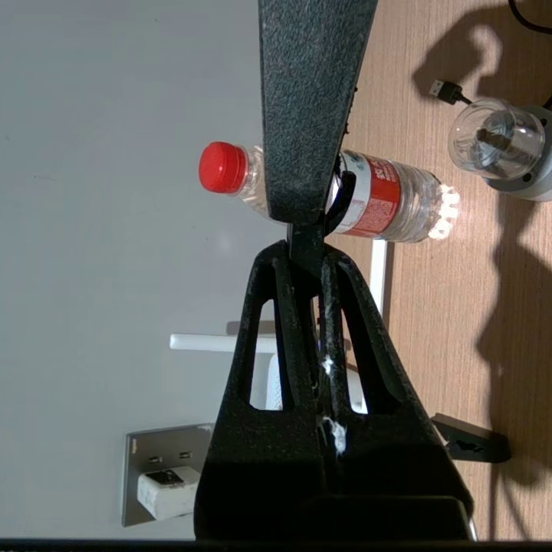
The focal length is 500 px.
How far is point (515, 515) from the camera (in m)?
0.397
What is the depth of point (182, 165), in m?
0.517
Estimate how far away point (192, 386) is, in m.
0.530
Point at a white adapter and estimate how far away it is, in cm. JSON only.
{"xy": [169, 485], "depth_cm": 48.0}
